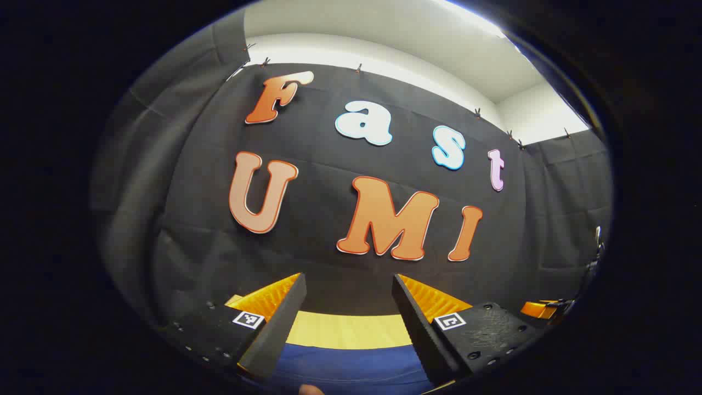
From the camera, how far is pixel (360, 197)? -> Roughly 58.1 cm from the viewpoint.
Tell me the distance from the viewpoint to pixel (227, 144). -> It's 56.6 cm away.
How far does pixel (227, 144) sit from pixel (385, 284)? -> approx 89.9 cm
What's the distance from my viewpoint to pixel (243, 280)? -> About 56.4 cm from the camera.
